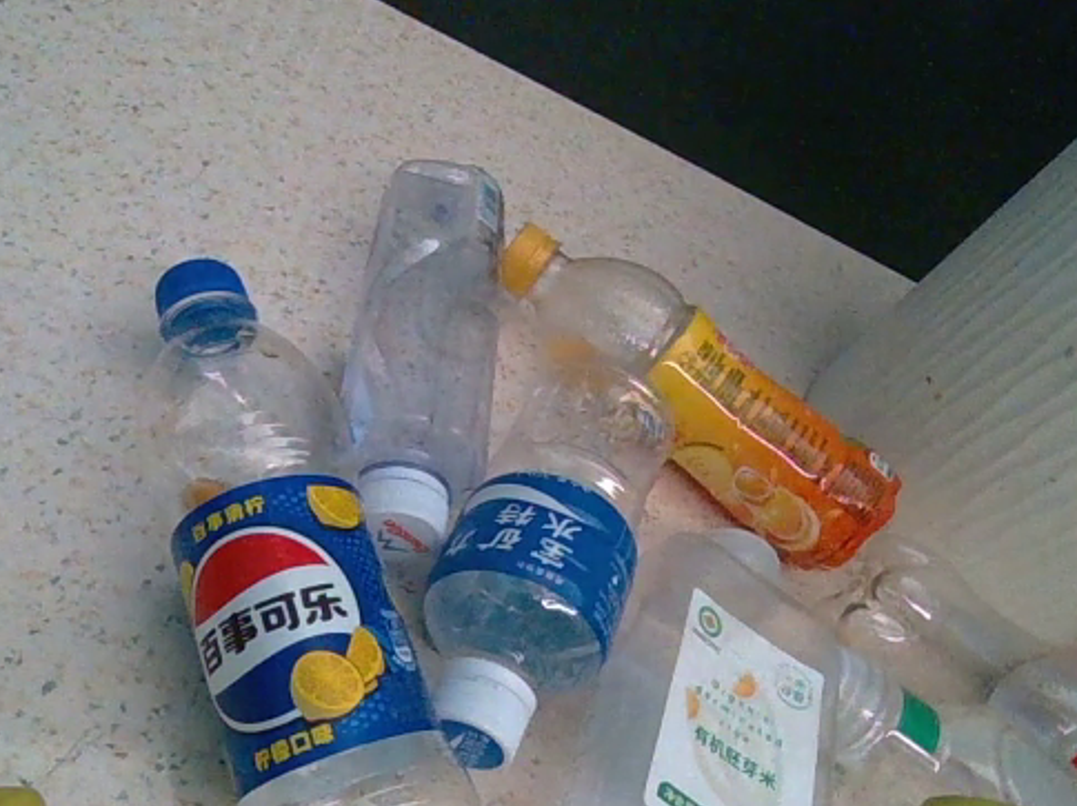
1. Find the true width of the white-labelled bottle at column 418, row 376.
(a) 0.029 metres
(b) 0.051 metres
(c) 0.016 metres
b
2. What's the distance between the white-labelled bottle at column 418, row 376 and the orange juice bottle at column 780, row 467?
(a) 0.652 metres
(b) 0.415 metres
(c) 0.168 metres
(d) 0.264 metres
c
